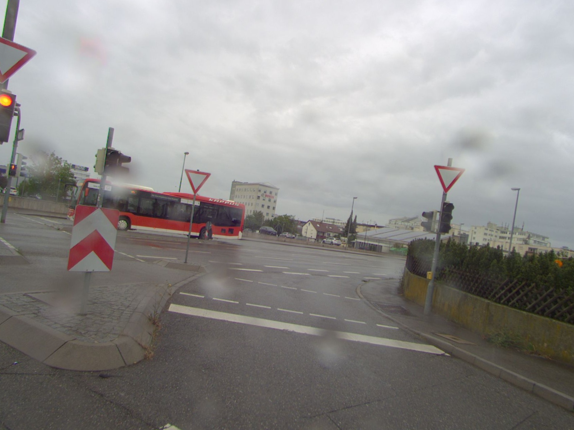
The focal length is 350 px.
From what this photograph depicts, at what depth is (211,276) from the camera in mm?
10468

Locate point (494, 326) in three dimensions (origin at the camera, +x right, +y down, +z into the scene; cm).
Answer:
(450, 234, 768)

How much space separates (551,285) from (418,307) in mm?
4691

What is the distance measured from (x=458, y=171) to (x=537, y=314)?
4.18 meters

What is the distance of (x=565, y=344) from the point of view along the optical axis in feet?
20.8

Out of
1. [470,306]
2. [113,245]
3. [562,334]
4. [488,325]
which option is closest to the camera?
[113,245]

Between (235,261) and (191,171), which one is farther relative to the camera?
(235,261)

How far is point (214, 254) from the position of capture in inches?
708

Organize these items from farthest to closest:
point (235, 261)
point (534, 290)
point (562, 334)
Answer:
point (235, 261), point (534, 290), point (562, 334)

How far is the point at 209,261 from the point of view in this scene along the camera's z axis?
47.1 ft

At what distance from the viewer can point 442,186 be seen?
9.91 m

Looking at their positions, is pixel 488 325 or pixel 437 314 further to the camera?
pixel 437 314

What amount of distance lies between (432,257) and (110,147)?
9459 mm

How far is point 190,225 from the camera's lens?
25.6m

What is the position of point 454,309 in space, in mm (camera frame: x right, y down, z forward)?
(4405, 2405, 9310)

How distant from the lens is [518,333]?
710 centimetres

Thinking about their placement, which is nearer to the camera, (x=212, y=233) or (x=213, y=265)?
(x=213, y=265)

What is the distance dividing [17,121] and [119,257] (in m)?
4.11

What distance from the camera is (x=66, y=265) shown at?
27.7 ft

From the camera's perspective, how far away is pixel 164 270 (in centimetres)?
1059

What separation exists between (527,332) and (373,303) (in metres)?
4.34

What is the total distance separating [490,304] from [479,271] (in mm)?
1318

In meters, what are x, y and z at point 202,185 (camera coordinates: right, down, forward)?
(-2.69, -0.90, 11.32)
